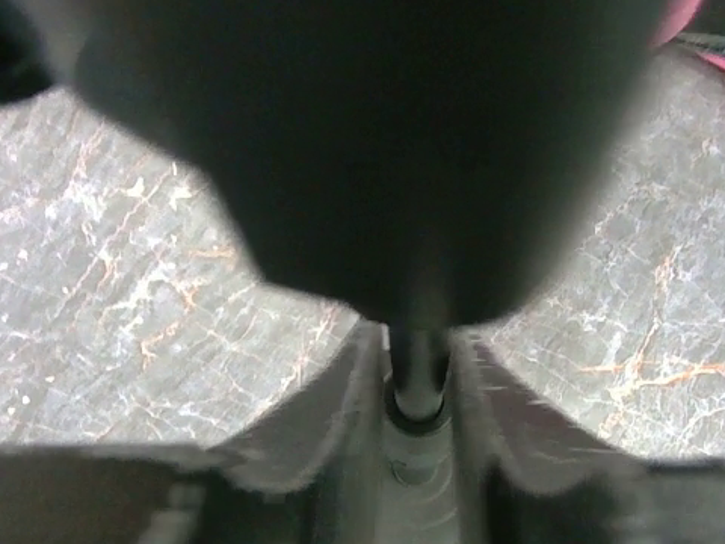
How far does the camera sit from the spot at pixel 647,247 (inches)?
~12.9 inches.
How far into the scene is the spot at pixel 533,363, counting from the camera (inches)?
~12.2 inches.
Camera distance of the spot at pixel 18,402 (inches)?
~12.7 inches.
